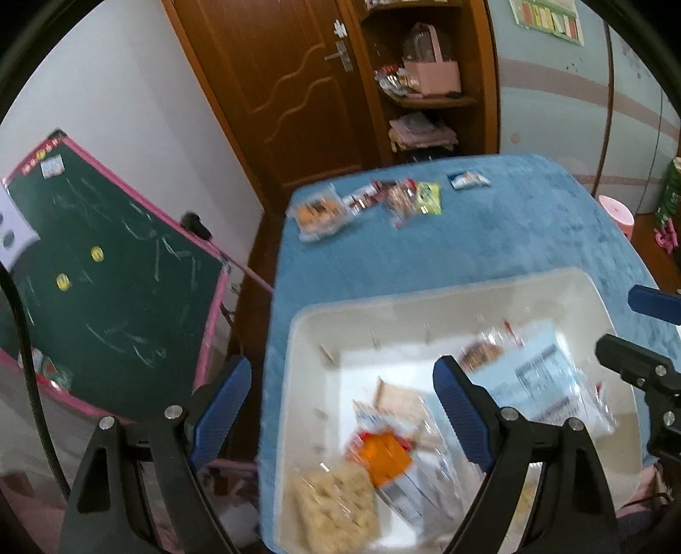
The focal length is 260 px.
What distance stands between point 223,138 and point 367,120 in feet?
2.832

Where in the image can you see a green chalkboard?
(106, 290)

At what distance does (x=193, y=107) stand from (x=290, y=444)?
1.511 meters

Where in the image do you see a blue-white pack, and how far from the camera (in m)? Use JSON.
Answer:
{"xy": [468, 179], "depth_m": 0.426}

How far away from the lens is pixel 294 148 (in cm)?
143.3

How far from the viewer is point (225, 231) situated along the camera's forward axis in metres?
1.268

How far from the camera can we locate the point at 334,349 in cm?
29.6

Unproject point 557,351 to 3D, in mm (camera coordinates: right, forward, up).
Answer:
(191, 162, -54)

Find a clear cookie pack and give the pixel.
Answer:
(319, 212)

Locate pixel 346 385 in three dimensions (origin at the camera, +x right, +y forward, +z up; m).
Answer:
(0.009, 0.284, -0.110)

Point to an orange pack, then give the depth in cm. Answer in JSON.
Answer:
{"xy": [385, 458], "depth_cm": 18.8}

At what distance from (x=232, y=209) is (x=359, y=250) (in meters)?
1.195

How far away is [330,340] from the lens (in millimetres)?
282

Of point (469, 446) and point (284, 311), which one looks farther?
point (284, 311)

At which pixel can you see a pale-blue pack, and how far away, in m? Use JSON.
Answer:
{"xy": [541, 383], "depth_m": 0.159}

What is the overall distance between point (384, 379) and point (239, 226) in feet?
4.528

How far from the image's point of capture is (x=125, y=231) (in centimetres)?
44.8

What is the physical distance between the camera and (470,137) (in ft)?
2.865

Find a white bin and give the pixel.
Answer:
(430,293)

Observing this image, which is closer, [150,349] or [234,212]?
[150,349]

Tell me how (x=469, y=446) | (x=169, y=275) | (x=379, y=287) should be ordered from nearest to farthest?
(x=469, y=446) < (x=379, y=287) < (x=169, y=275)

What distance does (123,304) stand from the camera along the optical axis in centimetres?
40.9

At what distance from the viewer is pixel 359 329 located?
0.270 m
